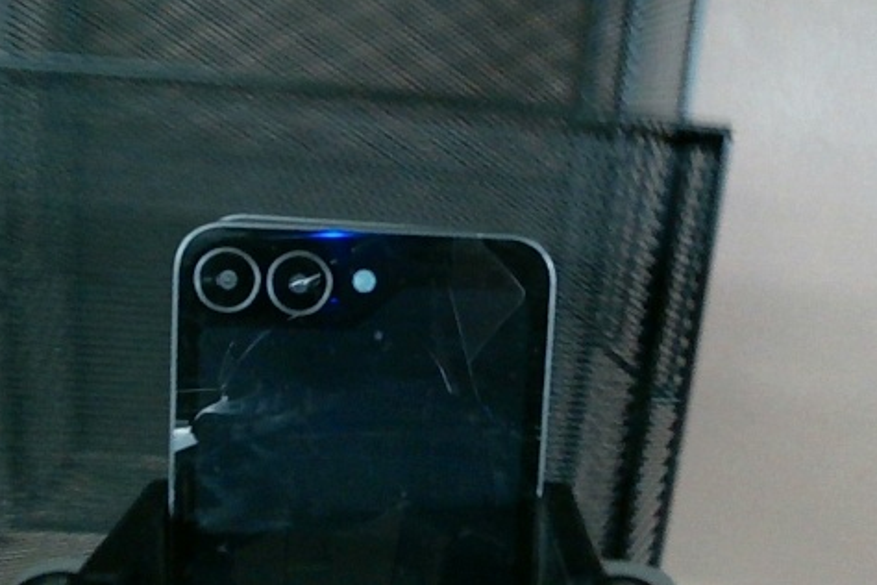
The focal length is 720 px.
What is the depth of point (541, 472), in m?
0.149
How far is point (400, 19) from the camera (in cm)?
33.1
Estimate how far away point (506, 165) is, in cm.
34.2
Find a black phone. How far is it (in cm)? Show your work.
Position in the image: (363, 363)
Edges: (170, 426), (542, 433)
Size in pixels = √((542 − 170)² + (433 − 426)²) = 372 px
Real size ≈ 7.6 cm
Depth = focal length × real size / size in pixels = 720 × 7.6 / 372 = 14.7 cm
